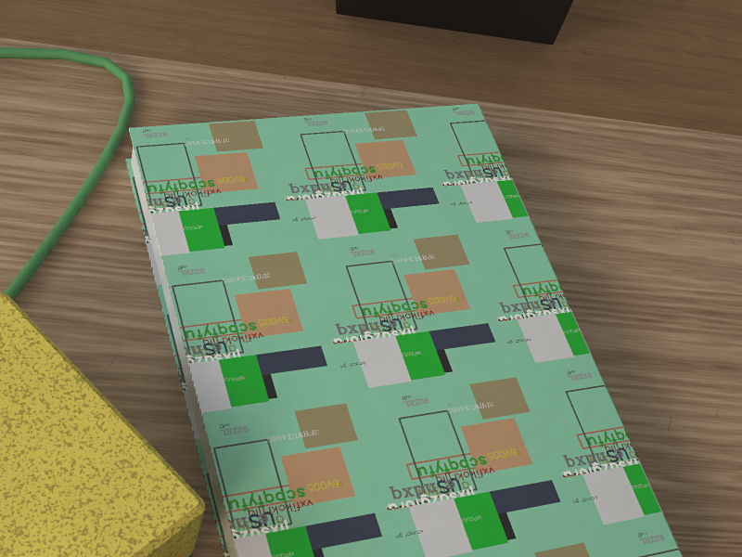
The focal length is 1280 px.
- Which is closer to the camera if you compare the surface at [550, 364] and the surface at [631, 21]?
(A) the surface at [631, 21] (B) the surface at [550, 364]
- B
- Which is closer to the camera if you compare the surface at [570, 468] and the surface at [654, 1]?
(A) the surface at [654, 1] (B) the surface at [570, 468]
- B
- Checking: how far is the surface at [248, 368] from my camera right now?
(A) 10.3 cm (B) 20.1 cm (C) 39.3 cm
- C
